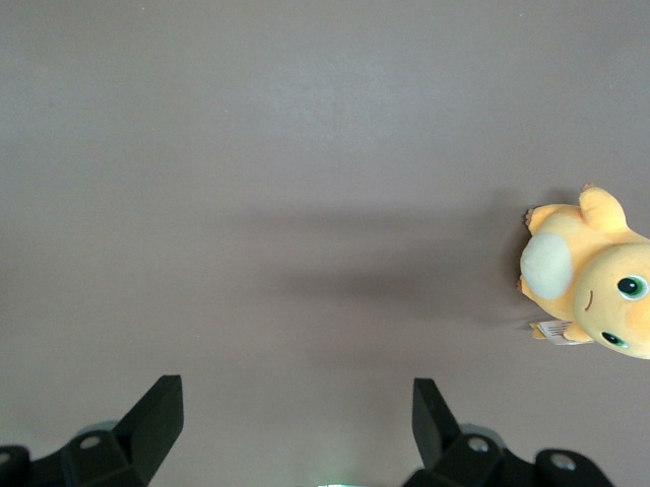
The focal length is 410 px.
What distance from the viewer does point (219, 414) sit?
26.23 inches

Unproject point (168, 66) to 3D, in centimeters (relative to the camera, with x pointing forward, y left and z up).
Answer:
(52.6, 21.2, 22.6)

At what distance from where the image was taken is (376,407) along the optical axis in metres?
0.659

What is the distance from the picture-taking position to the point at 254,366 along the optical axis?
0.642m

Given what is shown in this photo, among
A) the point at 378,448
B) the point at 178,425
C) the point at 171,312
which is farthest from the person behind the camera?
the point at 378,448

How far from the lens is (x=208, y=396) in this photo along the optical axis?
65.8 cm

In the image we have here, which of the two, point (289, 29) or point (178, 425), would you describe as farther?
point (289, 29)

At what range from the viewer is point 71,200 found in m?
0.575

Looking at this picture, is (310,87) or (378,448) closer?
(310,87)

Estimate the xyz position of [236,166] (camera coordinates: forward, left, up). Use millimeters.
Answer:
(556, 131, 102)

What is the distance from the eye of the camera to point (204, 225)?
58.0 cm

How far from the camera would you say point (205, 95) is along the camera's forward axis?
534mm

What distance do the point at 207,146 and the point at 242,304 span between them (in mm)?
238

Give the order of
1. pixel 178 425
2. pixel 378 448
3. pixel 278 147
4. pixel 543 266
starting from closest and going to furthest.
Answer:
1. pixel 178 425
2. pixel 543 266
3. pixel 278 147
4. pixel 378 448

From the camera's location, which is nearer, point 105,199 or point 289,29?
point 289,29

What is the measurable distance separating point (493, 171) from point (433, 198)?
8.6 cm

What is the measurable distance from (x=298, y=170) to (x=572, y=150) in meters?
0.367

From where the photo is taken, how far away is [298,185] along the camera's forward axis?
562 millimetres

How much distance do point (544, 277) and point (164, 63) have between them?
554 millimetres

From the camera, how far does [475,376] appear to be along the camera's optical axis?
637mm

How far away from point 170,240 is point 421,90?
40.8 centimetres

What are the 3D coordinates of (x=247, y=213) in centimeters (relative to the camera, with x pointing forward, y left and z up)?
(57.5, 12.0, 3.9)

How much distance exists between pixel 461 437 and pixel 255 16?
539mm
